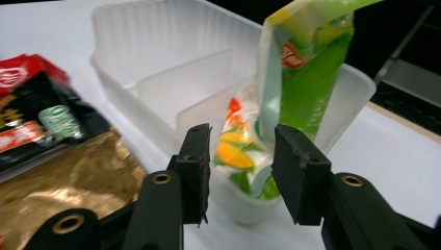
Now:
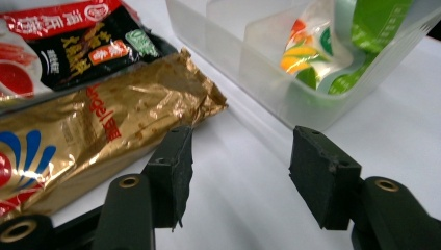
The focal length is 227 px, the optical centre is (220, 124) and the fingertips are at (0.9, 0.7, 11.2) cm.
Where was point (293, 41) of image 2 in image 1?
[229, 123]
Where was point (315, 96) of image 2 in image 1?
[248, 201]
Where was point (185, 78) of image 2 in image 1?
[111, 169]
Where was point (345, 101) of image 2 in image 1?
[275, 205]
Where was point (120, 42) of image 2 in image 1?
[31, 124]
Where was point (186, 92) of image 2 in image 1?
[109, 192]
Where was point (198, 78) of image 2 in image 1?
[126, 167]
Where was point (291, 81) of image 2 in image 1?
[224, 183]
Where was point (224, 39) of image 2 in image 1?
[157, 125]
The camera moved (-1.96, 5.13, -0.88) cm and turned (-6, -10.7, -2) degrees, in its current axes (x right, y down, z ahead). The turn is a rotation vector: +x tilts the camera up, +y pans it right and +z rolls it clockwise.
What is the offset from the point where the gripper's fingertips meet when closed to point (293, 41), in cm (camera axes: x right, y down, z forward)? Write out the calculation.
Match in image 1: (229, 123)
Lens distortion: small
Corrected for the turn = (229, 123) rotated by (6, 10.7, 2) degrees = (273, 100)
Disparity in y = 100 - 41 = 59 px
Pixels from centre = 100 - 124 = -24 px
Depth = (focal length * move down - pixels from centre * move ahead) / disparity = (227 * 5.13 - (-24) * (-0.88)) / 59 = (1164.51 - 21.12) / 59 = 1143.39 / 59 = 19.4 cm
Right of the camera ≈ 6.3 cm
Down from the camera ≈ -7.2 cm
From the fingertips = (right, down, depth) - fingertips = (6.3, -7.2, 19.4) - (0.9, 0.7, 11.2) = (5.4, -7.9, 8.2) cm
Would the fingertips close on that exact spot? no
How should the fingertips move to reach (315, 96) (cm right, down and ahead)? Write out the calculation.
Match in image 1: (248, 201)
Lens distortion: small
Corrected for the turn = (248, 201) rotated by (6, 10.7, 2) degrees = (289, 179)
Disparity in y = 179 - 96 = 83 px
Pixels from centre = 179 - 124 = 55 px
Depth = (focal length * move down - pixels from centre * move ahead) / disparity = (227 * 5.13 - 55 * (-0.88)) / 83 = (1164.51 - (-48.4)) / 83 = 1212.91 / 83 = 14.6 cm
Right of the camera = (x - centre x) * depth / focal length = (315 - 220) * 14.6 / 227 = 6.1 cm
Down from the camera = (y - centre y) * depth / focal length = (96 - 124) * 14.6 / 227 = -1.8 cm
From the fingertips = (right, down, depth) - fingertips = (6.1, -1.8, 14.6) - (0.9, 0.7, 11.2) = (5.2, -2.5, 3.4) cm
Would the fingertips close on that exact spot? no
